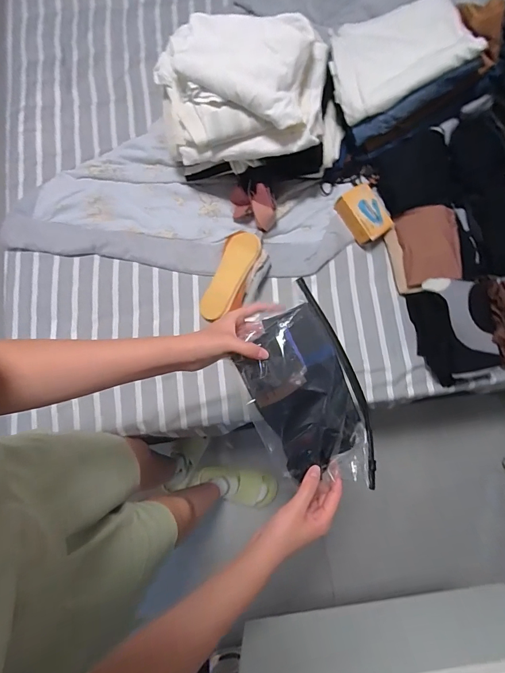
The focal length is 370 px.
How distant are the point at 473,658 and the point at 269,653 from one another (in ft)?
0.948

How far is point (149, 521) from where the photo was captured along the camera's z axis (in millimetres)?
633

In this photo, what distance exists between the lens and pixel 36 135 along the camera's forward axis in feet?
3.026

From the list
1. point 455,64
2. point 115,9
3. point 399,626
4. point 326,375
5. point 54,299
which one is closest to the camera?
point 326,375

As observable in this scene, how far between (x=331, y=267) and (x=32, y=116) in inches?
32.91

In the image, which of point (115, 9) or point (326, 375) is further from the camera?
point (115, 9)

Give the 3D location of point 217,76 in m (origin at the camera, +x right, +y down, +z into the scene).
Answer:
(-0.059, -0.450, 0.630)

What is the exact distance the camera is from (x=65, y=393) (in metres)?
0.411

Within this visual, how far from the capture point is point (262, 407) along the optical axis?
1.483ft

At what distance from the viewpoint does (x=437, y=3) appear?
73.7cm

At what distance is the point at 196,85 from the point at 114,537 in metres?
0.759

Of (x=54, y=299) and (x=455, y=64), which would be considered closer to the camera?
(x=455, y=64)

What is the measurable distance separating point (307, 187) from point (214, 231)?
9.61 inches

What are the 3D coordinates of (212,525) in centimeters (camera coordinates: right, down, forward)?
(-11.5, 55.9, 110.8)

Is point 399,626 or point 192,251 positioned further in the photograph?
point 192,251

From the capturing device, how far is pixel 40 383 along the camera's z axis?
39.4 centimetres

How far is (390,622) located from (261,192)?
0.821 m

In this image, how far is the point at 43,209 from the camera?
33.64 inches

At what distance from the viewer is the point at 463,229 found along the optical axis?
2.528 feet

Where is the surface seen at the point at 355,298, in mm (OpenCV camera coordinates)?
(232, -86, 801)

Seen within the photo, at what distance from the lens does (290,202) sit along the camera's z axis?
2.771 ft

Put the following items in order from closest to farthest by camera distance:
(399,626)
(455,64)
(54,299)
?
(399,626)
(455,64)
(54,299)

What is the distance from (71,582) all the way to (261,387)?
329mm
